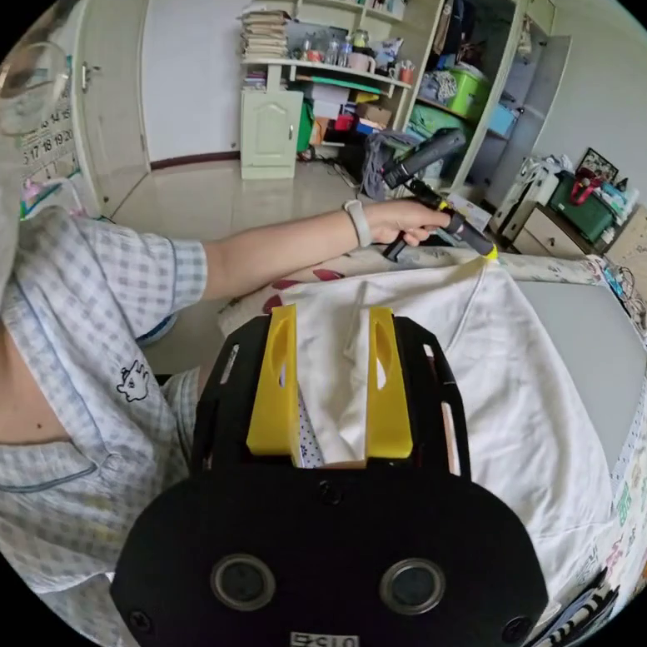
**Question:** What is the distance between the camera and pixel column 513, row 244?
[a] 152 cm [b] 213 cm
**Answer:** a

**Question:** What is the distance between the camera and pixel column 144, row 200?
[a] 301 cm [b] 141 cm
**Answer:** b

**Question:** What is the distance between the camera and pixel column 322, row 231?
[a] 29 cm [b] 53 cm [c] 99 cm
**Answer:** a

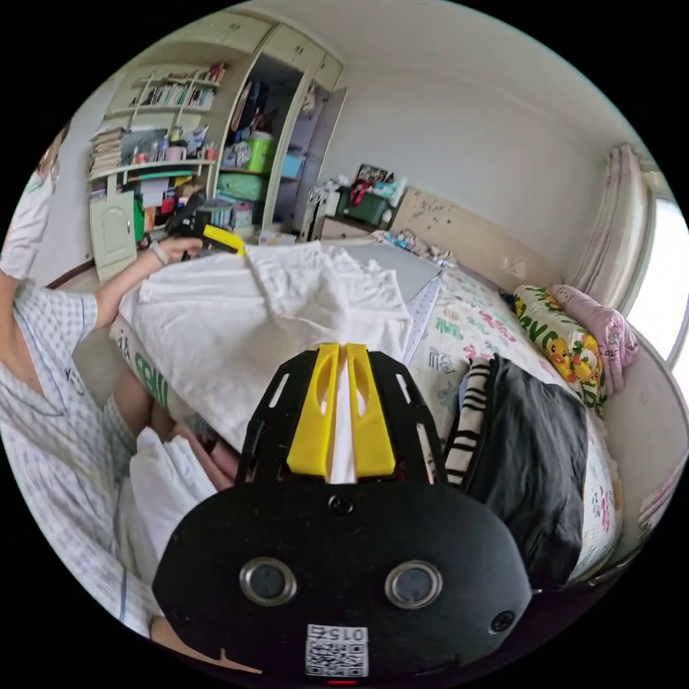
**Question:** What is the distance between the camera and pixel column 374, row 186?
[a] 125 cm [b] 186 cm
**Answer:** b

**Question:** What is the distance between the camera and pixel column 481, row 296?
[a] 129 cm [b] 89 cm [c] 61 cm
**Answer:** a

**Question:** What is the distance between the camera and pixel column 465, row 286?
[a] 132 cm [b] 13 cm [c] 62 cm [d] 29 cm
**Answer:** a

